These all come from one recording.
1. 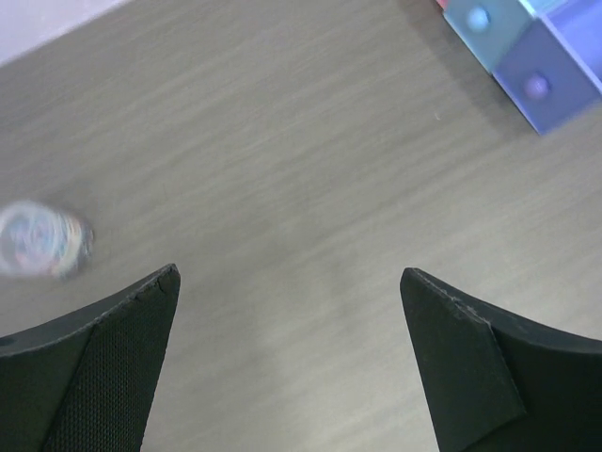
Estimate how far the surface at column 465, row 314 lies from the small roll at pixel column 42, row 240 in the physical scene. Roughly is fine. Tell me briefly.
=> About 13 inches, straight-line.
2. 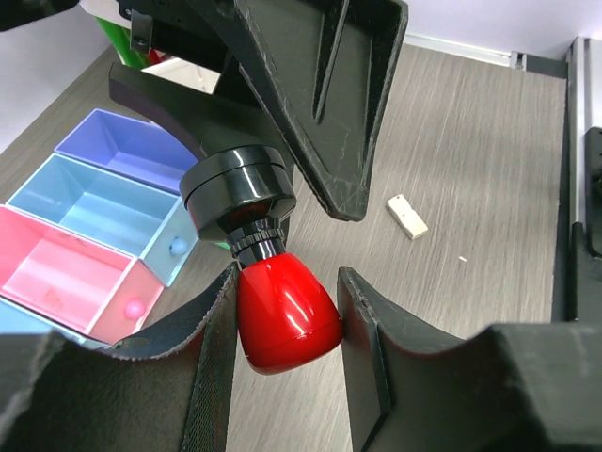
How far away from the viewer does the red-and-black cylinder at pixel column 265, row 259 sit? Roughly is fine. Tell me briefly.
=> Around 5 inches.
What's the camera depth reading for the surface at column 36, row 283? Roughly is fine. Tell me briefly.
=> 16 inches, roughly.
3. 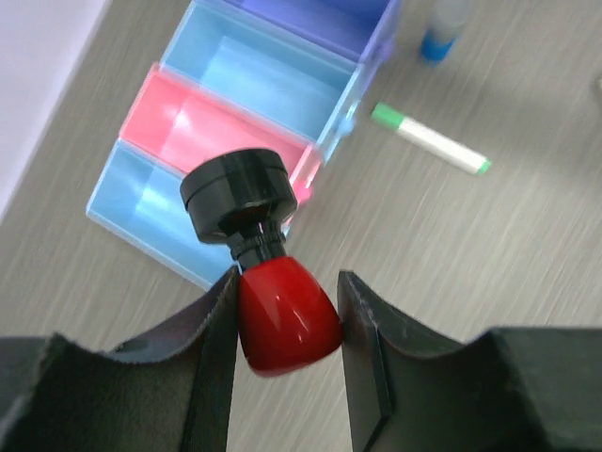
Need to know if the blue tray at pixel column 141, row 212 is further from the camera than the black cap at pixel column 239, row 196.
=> Yes.
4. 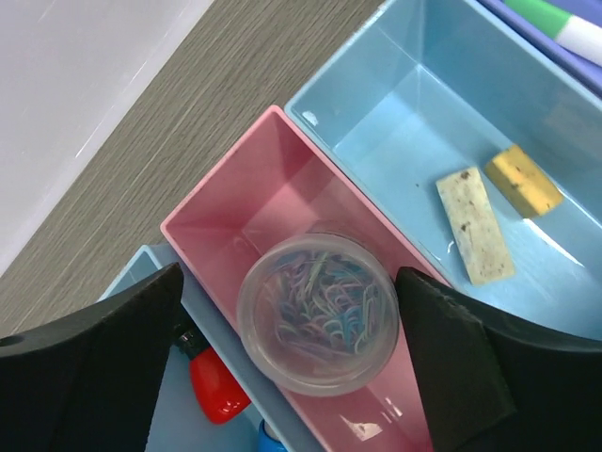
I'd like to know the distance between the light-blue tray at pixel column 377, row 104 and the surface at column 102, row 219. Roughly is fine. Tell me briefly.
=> Close to 8 inches.
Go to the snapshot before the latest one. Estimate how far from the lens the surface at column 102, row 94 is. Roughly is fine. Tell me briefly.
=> Estimated at 17 inches.
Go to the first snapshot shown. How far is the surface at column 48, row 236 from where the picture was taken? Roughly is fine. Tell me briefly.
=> Somewhere near 12 inches.
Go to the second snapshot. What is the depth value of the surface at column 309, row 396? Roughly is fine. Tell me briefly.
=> 13 inches.
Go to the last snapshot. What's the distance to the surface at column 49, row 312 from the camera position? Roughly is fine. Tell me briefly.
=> I'd estimate 11 inches.
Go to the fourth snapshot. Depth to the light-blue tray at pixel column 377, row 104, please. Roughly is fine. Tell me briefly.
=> The camera is 8 inches from the light-blue tray at pixel column 377, row 104.
